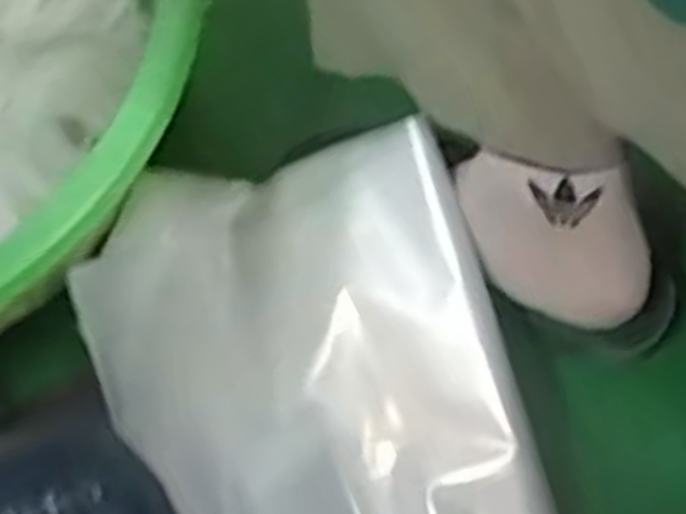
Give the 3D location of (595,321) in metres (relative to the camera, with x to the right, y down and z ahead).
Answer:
(0.137, 0.035, 0.580)

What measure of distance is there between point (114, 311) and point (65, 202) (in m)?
0.072

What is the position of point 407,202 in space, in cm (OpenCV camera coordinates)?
(3.5, -2.9, 58.8)

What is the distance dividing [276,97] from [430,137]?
0.272 metres

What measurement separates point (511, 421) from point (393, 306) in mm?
89

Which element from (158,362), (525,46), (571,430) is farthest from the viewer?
(571,430)

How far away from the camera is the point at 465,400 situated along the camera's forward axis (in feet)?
1.892

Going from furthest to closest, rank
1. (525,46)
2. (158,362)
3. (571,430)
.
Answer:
(571,430) > (158,362) > (525,46)

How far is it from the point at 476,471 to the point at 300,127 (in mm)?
368

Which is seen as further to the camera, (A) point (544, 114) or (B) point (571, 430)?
(B) point (571, 430)

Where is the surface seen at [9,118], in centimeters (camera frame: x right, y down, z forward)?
(-17.6, -7.3, 59.7)

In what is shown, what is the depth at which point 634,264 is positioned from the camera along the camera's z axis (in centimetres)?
56.4

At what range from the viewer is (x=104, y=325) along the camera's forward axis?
556 millimetres

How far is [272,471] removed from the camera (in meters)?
0.569

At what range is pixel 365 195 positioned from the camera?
592mm

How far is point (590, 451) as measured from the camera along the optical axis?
0.626 metres

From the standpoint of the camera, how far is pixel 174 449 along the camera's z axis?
0.558 m

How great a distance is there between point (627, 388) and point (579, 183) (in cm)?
15.4

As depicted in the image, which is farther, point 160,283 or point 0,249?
point 160,283

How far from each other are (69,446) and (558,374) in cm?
28.4

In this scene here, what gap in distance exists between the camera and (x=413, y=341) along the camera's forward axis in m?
0.583

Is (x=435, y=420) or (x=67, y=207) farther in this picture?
(x=435, y=420)

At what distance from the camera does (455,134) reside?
578 millimetres
